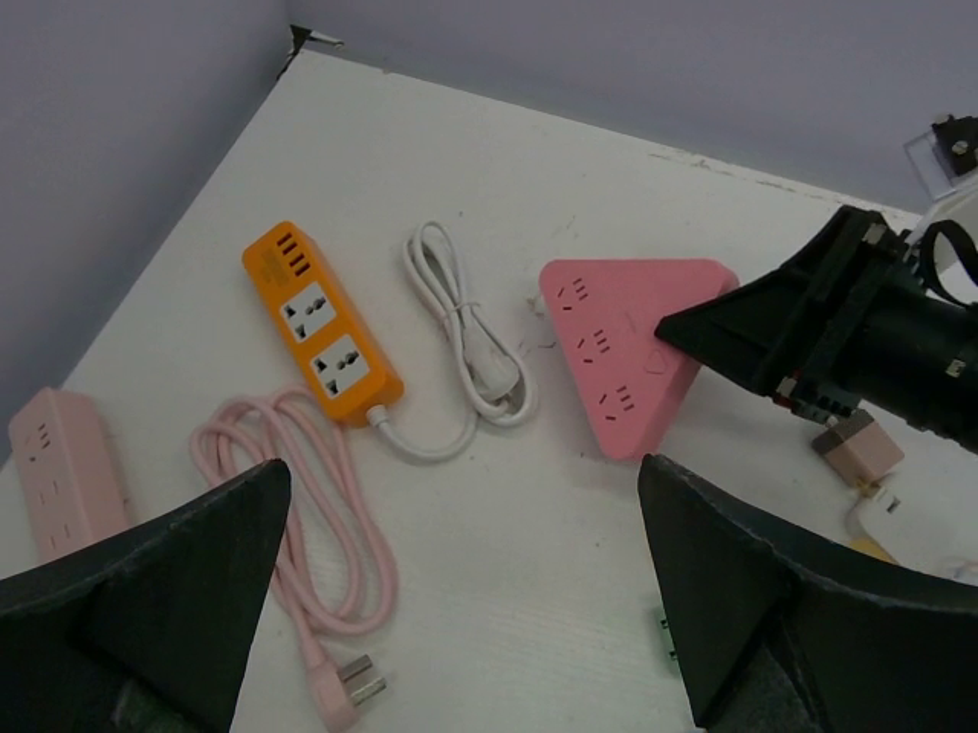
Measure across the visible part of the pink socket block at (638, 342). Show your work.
True size ≈ 12.7 cm
Edge pixels: (638, 260), (638, 458)
Apparent size = 458 - 260 = 198 px
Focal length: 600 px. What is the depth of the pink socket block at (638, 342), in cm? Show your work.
Distance = focal length * true size / apparent size = 600 * 12.7 / 198 = 38.5 cm
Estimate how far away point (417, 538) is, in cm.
38.3
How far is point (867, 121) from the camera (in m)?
0.56
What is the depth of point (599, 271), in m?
0.40
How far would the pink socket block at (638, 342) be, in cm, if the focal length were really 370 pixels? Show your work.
Distance = focal length * true size / apparent size = 370 * 12.7 / 198 = 23.7 cm
